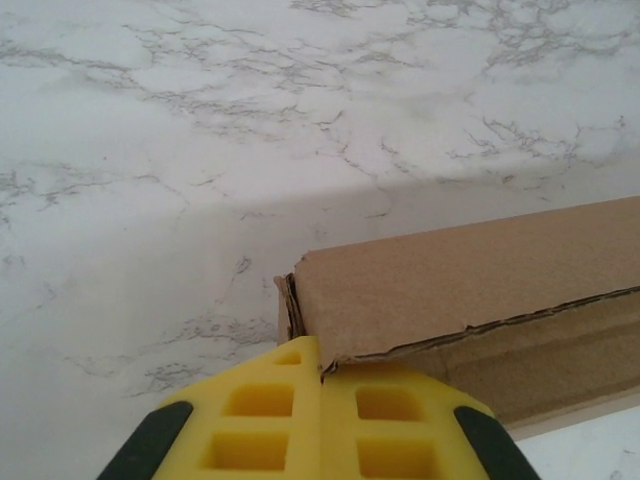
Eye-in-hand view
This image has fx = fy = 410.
Find which of the box near (479,279) and the spot at (60,242) lies farther from the camera. The spot at (60,242) is farther.
depth check: the spot at (191,295) vs the spot at (297,135), which is farther The spot at (297,135) is the more distant one.
distance camera the spot at (210,328) The spot at (210,328) sits about 25.6 centimetres away.
Tell me the distance from the camera to the spot at (633,270). It's 10.8 centimetres away.
how far away is the spot at (451,143) from the camera in this shot The camera is 34.4 centimetres from the spot at (451,143).
How far is the box near (479,279) from the spot at (191,295)? My estimate is 20.5 centimetres.
